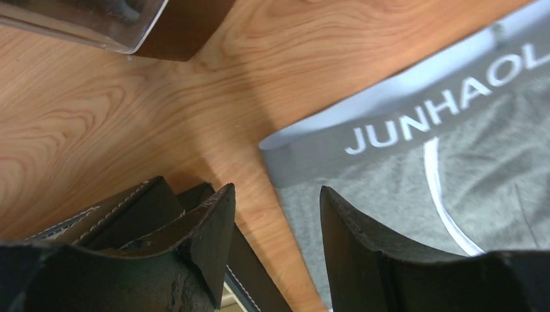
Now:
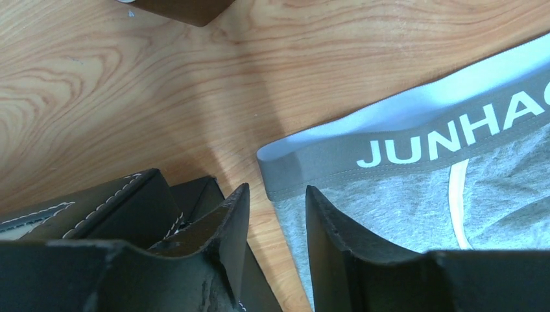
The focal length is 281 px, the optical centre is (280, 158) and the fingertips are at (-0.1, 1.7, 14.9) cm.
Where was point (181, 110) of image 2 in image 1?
[176, 130]
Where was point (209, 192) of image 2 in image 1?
[206, 194]
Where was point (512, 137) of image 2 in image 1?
[469, 115]
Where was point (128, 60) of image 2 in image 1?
[129, 94]
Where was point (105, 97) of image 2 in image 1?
[113, 126]
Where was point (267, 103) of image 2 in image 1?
[246, 115]
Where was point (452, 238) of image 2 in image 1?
[432, 209]
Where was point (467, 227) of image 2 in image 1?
[445, 198]
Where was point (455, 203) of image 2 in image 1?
[431, 177]
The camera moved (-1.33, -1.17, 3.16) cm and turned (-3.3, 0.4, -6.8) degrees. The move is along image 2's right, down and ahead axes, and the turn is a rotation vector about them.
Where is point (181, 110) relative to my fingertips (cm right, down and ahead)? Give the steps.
Same point in image 1: (176, 130)
Lens distortion: small
Corrected for the turn = (176, 130) rotated by (3.3, -0.4, 6.8) degrees = (178, 101)
Parallax in y = 101 - 110 = -9 px, too small to triangulate
Depth ≈ 15.8 cm
Right of the camera = (x - centre x) * depth / focal length = (181 - 280) * 15.8 / 281 = -5.6 cm
Down from the camera = (y - centre y) * depth / focal length = (110 - 158) * 15.8 / 281 = -2.7 cm
From the fingertips = (right, down, depth) - fingertips = (-5.6, -2.7, 15.8) - (-0.1, 1.7, 14.9) = (-5.5, -4.4, 0.9) cm
Would closing now pinch that exact spot? no
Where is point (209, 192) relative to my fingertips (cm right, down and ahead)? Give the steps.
Same point in image 1: (206, 194)
Lens distortion: small
Corrected for the turn = (206, 194) rotated by (3.3, -0.4, 6.8) degrees = (201, 169)
Parallax in y = 169 - 192 = -23 px
Pixels from centre = 169 - 158 = 11 px
Depth = (focal length * move down - pixels from centre * move ahead) / parallax = (281 * (-1.17) - 11 * 3.16) / (-23) = (-328.77 - 34.76) / (-23) = -363.53 / (-23) = 15.8 cm
Right of the camera = (x - centre x) * depth / focal length = (209 - 280) * 15.8 / 281 = -4.0 cm
Down from the camera = (y - centre y) * depth / focal length = (192 - 158) * 15.8 / 281 = 1.9 cm
From the fingertips = (right, down, depth) - fingertips = (-4.0, 1.9, 15.8) - (-0.1, 1.7, 14.9) = (-3.9, 0.2, 0.9) cm
Would closing now pinch that exact spot? maybe
